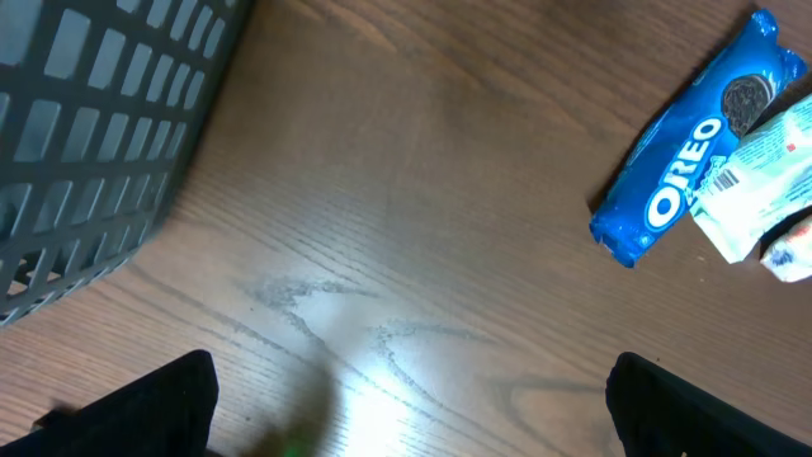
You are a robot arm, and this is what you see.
**Question:** The blue snack pack sideways from the fingers: how far in cm? Digits only. Count right as positive.
**Answer:** 20.2

**Question:** Along the direction of approach, how far does the blue snack pack lie ahead of the tips in cm? Digits only.
**Answer:** 22.2

